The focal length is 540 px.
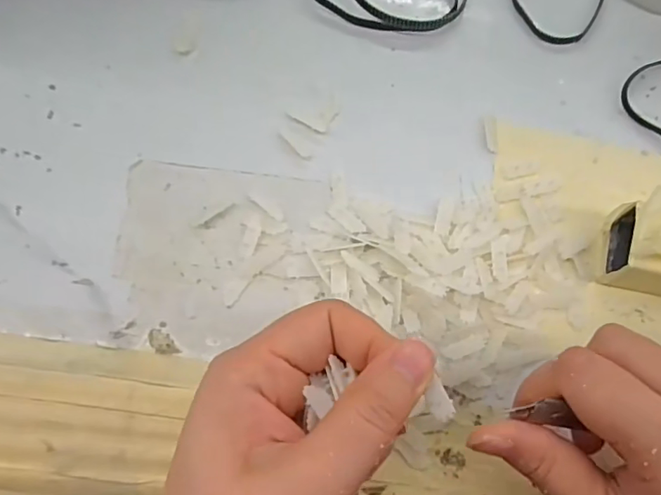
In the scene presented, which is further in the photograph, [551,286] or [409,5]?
[409,5]

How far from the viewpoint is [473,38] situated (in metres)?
0.276

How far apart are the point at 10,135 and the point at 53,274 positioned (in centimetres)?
6.7

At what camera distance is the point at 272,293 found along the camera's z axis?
0.249 m

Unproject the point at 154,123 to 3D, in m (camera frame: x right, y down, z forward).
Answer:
(-0.076, -0.054, 0.275)

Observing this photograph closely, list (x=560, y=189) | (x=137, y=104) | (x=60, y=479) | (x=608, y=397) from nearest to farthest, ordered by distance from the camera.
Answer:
(x=608, y=397) → (x=60, y=479) → (x=560, y=189) → (x=137, y=104)

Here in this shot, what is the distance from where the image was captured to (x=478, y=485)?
0.218 m

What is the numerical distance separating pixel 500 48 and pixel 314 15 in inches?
3.58

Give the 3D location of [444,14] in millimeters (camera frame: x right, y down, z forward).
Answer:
(59, -113, 280)

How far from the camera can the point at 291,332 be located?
182 mm

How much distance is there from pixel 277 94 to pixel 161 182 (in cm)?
6.6

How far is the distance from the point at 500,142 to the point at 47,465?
0.240m

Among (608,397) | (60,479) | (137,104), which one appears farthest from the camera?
(137,104)

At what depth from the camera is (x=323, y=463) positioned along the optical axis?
0.486 feet

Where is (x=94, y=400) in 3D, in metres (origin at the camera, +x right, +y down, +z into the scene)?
(-0.094, 0.064, 0.235)

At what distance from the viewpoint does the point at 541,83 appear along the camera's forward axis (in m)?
0.269

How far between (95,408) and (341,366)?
0.113 meters

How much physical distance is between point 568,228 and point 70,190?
22.5cm

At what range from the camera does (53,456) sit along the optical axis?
0.752 ft

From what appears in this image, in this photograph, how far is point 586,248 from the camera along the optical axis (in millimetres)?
244

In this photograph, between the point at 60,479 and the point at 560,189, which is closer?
the point at 60,479

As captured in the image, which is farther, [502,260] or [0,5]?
[0,5]

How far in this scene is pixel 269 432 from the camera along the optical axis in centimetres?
16.6
